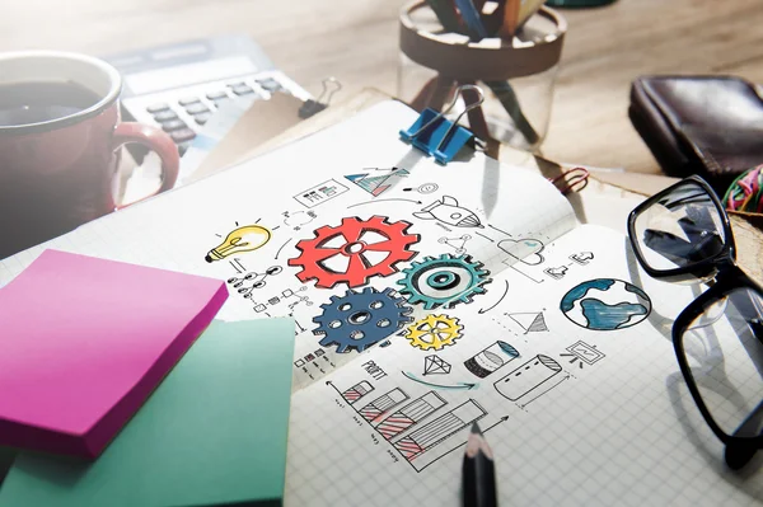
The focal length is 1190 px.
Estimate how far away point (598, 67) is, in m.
0.836
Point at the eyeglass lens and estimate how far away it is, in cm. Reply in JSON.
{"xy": [680, 229], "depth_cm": 59.2}
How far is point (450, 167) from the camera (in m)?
0.616
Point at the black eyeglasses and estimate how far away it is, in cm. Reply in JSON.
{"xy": [715, 314], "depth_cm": 52.7}
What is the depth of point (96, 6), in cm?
88.9
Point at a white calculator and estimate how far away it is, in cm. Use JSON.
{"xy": [195, 83], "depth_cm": 73.9}
